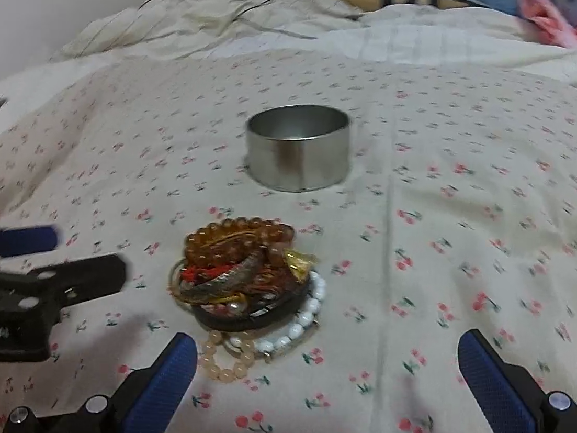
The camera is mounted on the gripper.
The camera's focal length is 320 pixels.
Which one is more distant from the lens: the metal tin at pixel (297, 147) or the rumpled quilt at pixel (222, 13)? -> rumpled quilt
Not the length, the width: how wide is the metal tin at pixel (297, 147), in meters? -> 0.090
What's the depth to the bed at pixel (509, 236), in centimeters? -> 22.5
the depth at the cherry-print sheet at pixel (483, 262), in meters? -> 0.203
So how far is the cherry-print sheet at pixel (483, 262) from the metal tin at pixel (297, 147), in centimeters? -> 16.5
